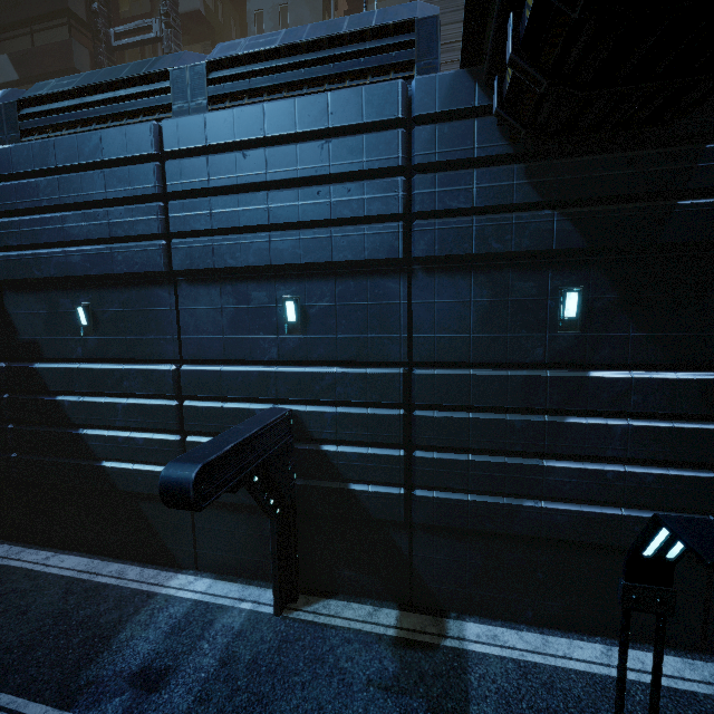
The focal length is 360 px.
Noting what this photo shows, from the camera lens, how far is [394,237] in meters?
7.64

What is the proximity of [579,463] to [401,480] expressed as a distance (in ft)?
12.3

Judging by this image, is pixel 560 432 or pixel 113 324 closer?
pixel 560 432

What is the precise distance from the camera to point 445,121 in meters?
7.36

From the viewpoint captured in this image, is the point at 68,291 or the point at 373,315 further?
the point at 68,291

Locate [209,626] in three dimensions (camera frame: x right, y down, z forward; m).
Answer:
(-3.45, 6.29, 8.33)

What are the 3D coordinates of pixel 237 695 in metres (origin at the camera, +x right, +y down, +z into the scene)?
(-2.28, 6.44, 6.79)

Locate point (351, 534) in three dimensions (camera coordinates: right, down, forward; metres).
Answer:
(-0.13, 4.44, 8.90)

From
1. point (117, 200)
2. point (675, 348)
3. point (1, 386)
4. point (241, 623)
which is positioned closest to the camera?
point (675, 348)

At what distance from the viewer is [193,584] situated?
31.7ft

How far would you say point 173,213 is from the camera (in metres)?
8.77

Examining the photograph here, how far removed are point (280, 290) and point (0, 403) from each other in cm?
970

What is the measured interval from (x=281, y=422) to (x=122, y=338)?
213 inches

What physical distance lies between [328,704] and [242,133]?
465 inches

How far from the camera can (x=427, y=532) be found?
8.45 m

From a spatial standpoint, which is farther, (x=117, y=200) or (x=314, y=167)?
(x=117, y=200)

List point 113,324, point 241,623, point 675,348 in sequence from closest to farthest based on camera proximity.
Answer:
1. point 675,348
2. point 241,623
3. point 113,324

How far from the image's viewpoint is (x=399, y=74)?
7684mm

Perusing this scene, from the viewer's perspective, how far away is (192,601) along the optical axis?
9055mm

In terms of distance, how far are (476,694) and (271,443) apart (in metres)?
6.15

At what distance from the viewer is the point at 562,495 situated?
7469 millimetres

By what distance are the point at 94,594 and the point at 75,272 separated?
8.53m

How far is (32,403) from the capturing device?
34.5 feet
